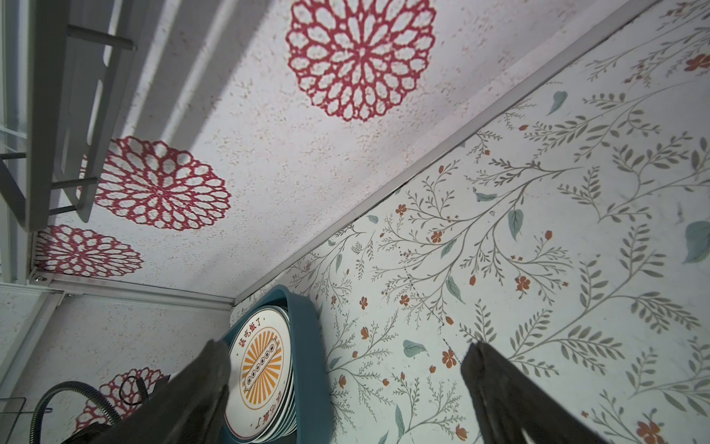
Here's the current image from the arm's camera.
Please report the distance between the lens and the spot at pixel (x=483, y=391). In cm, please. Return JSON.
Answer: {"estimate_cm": 8.7}
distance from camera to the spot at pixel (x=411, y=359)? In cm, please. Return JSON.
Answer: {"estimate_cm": 30.0}
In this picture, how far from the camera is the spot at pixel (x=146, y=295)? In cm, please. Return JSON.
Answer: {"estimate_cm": 63.6}
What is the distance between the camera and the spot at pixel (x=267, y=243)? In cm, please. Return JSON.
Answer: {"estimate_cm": 56.9}
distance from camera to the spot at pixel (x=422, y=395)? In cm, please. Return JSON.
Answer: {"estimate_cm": 27.9}
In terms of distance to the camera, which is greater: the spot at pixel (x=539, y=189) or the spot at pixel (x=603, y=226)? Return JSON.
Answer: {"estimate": "spot at pixel (x=539, y=189)"}
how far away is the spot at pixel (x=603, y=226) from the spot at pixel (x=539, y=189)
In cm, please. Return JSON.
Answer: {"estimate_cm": 6.1}
